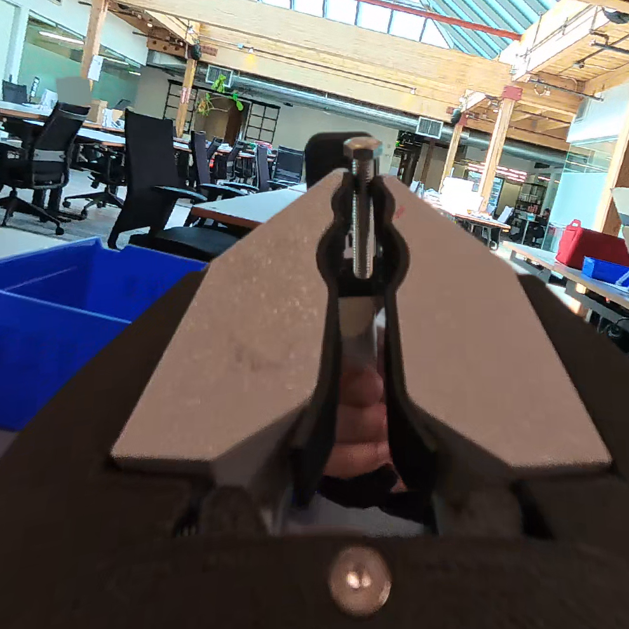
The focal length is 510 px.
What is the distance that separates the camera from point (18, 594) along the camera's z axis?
62 mm

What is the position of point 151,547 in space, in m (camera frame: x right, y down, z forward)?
(-0.016, 0.023, 0.061)

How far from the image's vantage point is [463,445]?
0.069 metres

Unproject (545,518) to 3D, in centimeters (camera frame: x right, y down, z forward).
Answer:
(2.7, 2.2, 6.2)

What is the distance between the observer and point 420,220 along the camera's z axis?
106 millimetres

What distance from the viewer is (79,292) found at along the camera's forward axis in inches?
22.14

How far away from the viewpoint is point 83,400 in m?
0.079

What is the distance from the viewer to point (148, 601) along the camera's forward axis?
0.183 ft

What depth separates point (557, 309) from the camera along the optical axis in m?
0.084

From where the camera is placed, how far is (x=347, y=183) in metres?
0.120

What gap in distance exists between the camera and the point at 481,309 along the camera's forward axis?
0.282ft
